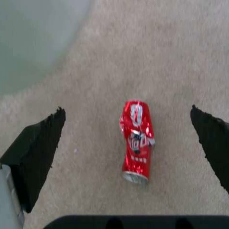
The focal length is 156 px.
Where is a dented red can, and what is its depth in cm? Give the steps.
Position in the image: (136, 141)
Endpoints: (126, 142), (154, 140)
Size in the image = √((154 − 126)² + (142 − 140)²) = 28 px
True size ≈ 6.1 cm
Depth = focal length × true size / size in the image = 156 × 6.1 / 28 = 34.0 cm
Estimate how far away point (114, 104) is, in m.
0.411
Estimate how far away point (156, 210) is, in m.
0.305
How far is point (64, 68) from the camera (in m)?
0.508
